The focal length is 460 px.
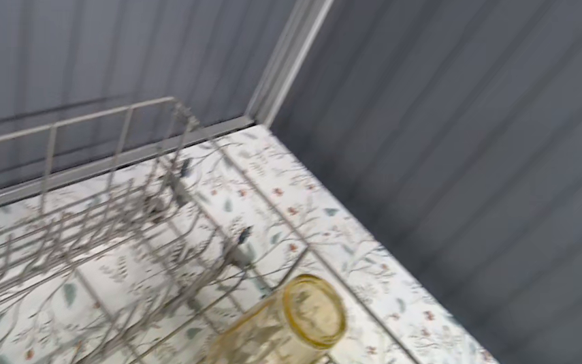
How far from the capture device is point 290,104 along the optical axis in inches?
34.58

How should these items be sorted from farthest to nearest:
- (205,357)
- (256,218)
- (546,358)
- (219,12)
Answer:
1. (546,358)
2. (256,218)
3. (219,12)
4. (205,357)

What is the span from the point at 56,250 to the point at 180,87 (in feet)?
1.00

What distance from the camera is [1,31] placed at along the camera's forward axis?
1.347 ft

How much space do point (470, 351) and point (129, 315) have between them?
506mm

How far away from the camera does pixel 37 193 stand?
1.737 feet

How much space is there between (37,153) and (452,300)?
26.44 inches

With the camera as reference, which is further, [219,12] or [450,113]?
[450,113]

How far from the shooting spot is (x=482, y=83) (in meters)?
0.69

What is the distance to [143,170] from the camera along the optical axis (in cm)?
64.5

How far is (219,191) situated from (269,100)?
0.837ft

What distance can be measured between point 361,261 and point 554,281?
262 millimetres

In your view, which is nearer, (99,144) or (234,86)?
(99,144)

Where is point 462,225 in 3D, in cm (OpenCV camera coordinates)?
(25.8, 6.6, 75.2)

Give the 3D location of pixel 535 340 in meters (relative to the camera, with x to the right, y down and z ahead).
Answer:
(0.358, 0.225, 0.735)

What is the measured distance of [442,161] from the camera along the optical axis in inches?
29.28

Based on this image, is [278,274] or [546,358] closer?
[278,274]

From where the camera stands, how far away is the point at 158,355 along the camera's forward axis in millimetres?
463

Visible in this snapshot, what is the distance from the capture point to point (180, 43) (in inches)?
24.43

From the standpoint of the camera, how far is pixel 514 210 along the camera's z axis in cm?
70.5

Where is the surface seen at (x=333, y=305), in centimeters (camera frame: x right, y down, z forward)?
(3.3, 9.8, 38.8)

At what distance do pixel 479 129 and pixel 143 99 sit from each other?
1.574 ft

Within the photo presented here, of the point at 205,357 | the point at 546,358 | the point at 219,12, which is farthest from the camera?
the point at 546,358
